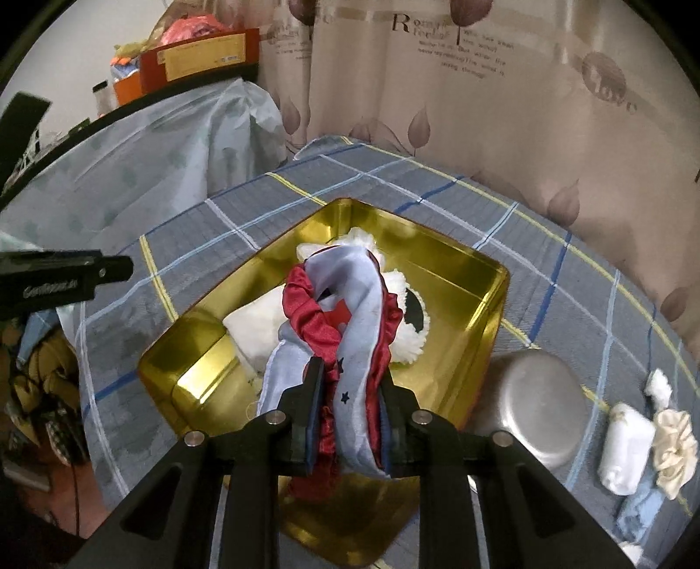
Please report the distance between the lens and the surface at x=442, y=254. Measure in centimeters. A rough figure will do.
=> approximately 23cm
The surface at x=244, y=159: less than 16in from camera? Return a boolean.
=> false
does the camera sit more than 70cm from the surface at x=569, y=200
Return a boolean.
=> false
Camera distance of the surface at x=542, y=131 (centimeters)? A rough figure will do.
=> approximately 26cm
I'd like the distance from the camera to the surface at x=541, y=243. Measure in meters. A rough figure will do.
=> approximately 0.30m
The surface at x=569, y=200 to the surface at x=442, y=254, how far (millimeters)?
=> approximately 284mm
